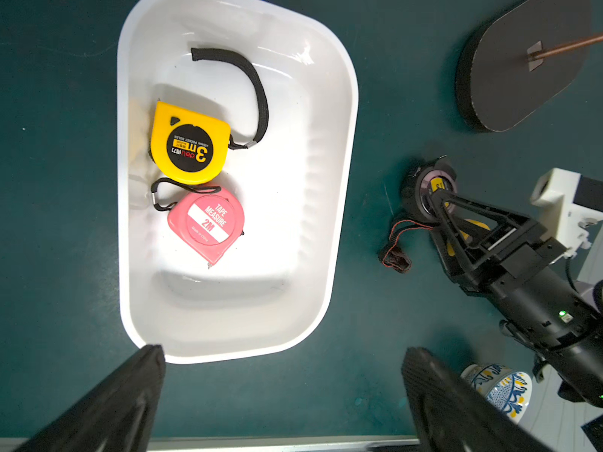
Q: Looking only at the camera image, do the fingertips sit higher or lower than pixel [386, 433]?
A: higher
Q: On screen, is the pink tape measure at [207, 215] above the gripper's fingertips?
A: yes
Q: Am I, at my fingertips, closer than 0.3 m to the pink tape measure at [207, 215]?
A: yes
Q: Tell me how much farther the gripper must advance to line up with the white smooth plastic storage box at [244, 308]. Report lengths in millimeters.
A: 129
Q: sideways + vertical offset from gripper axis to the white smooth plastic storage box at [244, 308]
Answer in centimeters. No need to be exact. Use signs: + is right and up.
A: (-4, -10)
